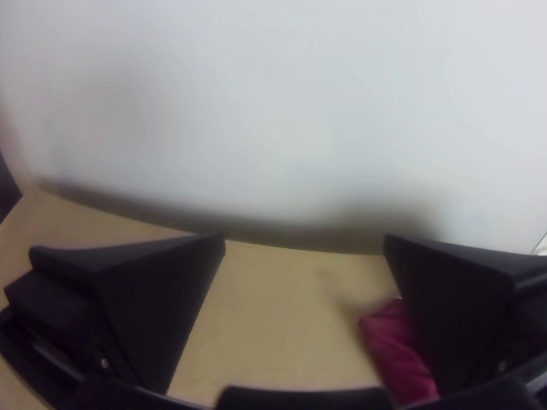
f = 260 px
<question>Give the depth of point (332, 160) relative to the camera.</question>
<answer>Approximately 41.8 centimeters</answer>
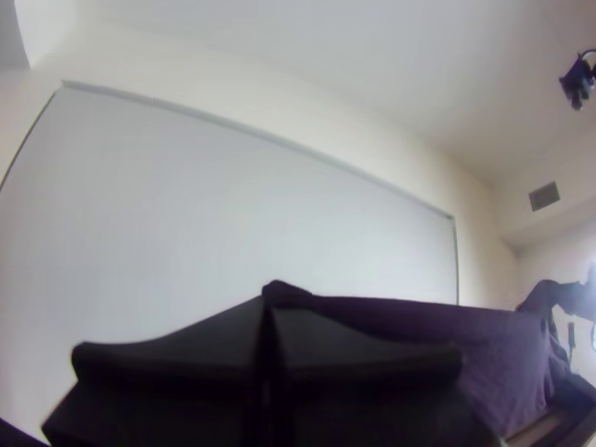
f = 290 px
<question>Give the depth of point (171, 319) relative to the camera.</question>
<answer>Approximately 65.2 centimeters</answer>
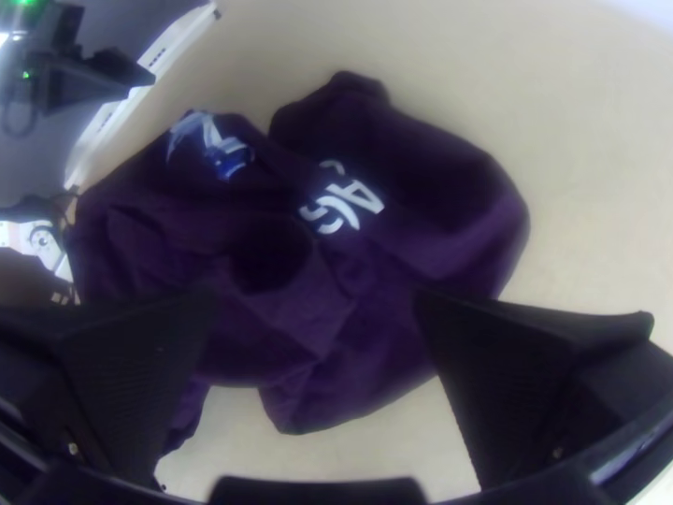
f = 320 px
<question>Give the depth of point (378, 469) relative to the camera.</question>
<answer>Approximately 17.3 centimeters</answer>
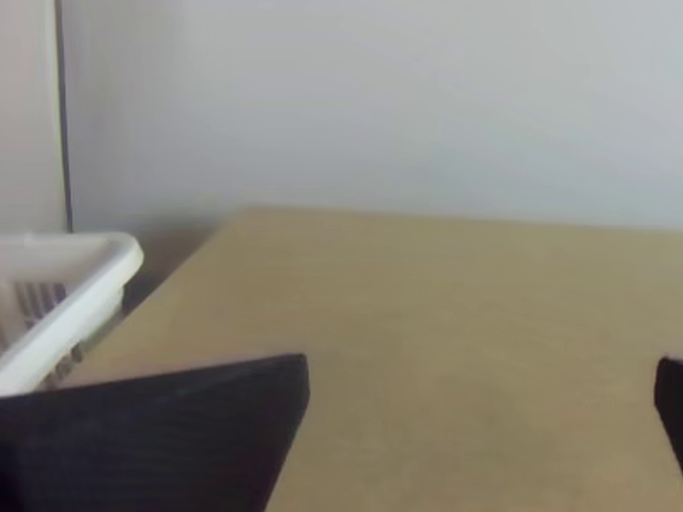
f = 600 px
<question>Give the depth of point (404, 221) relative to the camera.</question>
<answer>Approximately 52.0 centimeters</answer>
